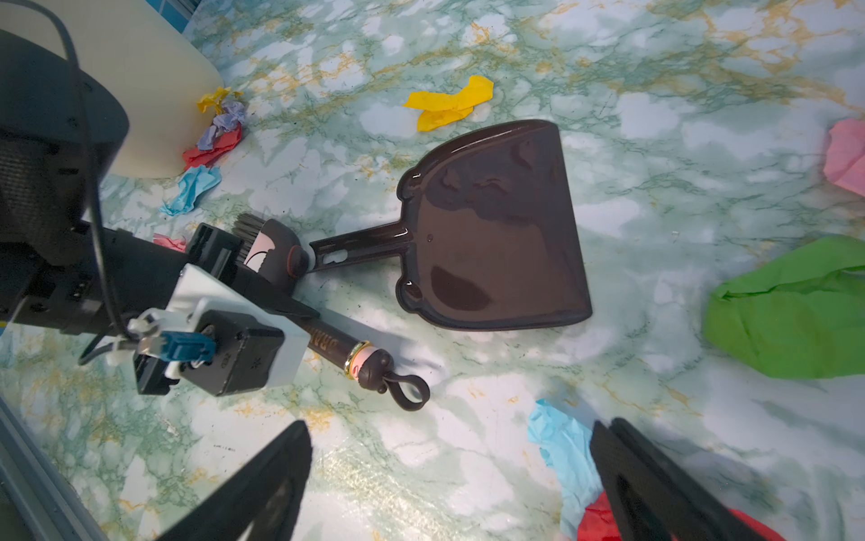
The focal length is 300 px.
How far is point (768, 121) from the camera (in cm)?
21.3
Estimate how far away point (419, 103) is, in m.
0.299
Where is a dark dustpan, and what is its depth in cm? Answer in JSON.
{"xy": [484, 243], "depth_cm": 25.1}
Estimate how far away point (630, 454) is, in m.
0.077
